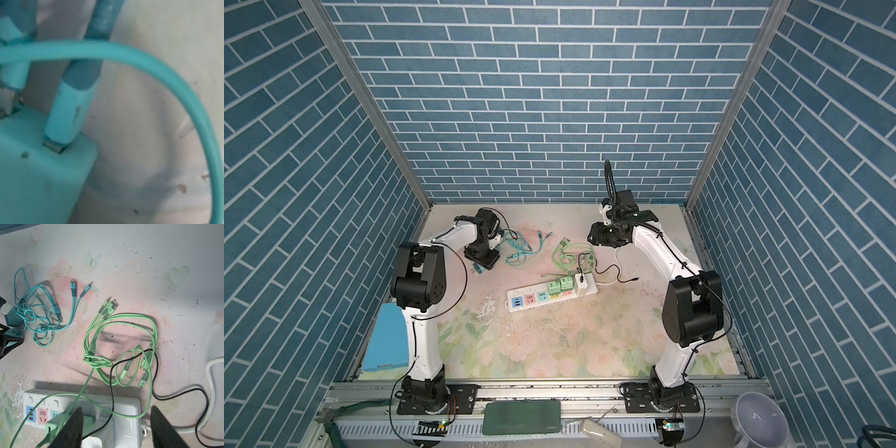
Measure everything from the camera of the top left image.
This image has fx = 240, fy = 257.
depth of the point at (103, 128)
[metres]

approx. 0.078 m

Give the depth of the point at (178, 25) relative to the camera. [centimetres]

approx. 6.8 cm

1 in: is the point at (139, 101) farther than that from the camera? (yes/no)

yes

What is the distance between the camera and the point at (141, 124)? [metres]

approx. 0.076 m

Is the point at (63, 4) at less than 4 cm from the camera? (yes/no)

no

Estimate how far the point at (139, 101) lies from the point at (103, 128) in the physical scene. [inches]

approx. 0.6 in

